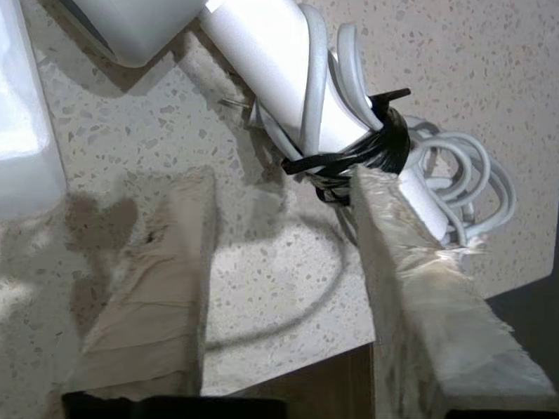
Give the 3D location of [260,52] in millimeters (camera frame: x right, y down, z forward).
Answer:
(-7, -62, 179)

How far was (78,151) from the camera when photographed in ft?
0.641

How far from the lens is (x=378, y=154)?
19.0 cm

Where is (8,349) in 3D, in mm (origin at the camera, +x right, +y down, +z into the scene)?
(-122, 63, 195)

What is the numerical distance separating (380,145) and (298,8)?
0.065 metres

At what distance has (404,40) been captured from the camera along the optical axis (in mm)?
262

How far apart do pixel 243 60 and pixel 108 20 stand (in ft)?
0.191

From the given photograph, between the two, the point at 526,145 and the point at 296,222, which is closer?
the point at 296,222

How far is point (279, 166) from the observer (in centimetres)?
24.1

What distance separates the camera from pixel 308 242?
0.827ft

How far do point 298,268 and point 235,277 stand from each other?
1.47 inches

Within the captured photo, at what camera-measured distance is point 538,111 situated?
1.034 feet

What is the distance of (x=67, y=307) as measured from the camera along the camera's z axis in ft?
0.665

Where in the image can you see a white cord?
[470,179]

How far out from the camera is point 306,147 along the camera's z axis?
7.58 inches

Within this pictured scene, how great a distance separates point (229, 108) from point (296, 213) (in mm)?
66

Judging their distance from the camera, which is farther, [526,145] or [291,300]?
[526,145]

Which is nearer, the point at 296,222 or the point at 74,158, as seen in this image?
the point at 74,158
